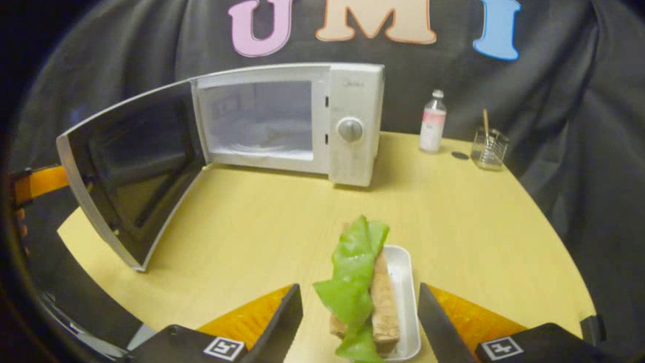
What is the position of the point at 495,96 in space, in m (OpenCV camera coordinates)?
(0.520, -0.315, 0.541)

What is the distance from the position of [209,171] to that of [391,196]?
0.427 metres

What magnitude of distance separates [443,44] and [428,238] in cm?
61.0

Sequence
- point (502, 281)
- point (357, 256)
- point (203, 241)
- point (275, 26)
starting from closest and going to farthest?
point (357, 256)
point (502, 281)
point (203, 241)
point (275, 26)

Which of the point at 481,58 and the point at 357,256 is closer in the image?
the point at 357,256

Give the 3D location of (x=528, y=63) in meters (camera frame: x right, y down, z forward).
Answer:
(0.603, -0.440, 0.424)

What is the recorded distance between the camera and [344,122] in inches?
14.75

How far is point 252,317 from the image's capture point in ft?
0.322

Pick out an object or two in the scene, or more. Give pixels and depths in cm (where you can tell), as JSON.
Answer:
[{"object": "bottle", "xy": [432, 131], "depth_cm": 55.0}, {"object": "table", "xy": [244, 231], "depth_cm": 36.2}, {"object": "small white tray", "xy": [405, 290], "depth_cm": 23.7}, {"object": "door", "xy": [126, 166]}, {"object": "stick", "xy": [485, 122]}, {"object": "microwave", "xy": [302, 118], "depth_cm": 48.3}]

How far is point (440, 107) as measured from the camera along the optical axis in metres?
0.524

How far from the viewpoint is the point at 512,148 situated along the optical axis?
0.617 meters

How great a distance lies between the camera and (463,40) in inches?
18.69

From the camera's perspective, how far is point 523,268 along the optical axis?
0.797 feet

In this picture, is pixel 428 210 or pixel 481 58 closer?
pixel 428 210

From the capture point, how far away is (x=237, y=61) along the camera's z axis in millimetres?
699

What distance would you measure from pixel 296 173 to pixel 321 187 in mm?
79

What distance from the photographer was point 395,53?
570mm

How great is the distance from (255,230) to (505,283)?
1.297ft
